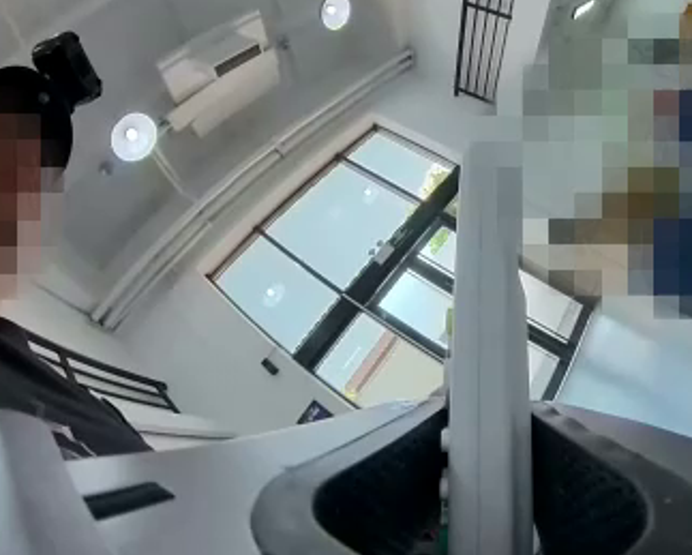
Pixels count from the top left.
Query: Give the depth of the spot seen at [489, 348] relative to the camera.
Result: About 0.3 ft.
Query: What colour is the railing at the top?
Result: The railing at the top is black.
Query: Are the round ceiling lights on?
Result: yes, they are on
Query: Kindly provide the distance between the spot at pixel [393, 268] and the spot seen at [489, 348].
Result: About 12.6 ft.
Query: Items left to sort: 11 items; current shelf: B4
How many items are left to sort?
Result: 11 items
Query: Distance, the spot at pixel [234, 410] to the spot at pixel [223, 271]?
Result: About 5.9 ft.
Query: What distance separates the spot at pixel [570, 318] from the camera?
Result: About 10.1 ft.
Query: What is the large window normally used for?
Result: letting in daylight
